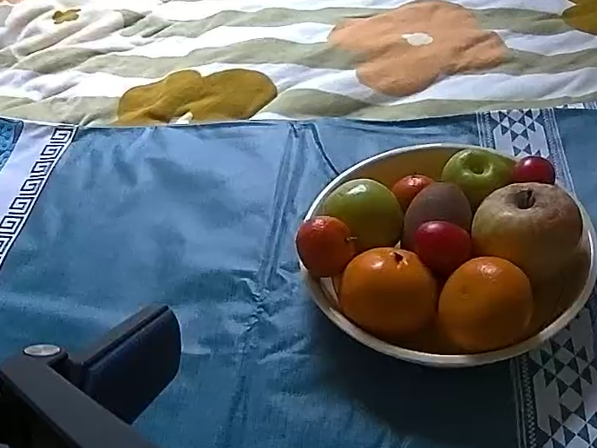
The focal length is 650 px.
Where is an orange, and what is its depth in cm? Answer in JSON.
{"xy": [486, 299], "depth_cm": 35.7}
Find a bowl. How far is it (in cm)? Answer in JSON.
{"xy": [563, 299], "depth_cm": 38.3}
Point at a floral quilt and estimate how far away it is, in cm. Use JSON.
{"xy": [404, 22], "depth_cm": 110.1}
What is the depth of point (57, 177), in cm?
53.7
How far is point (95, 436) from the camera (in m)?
0.067
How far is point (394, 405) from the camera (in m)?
0.363
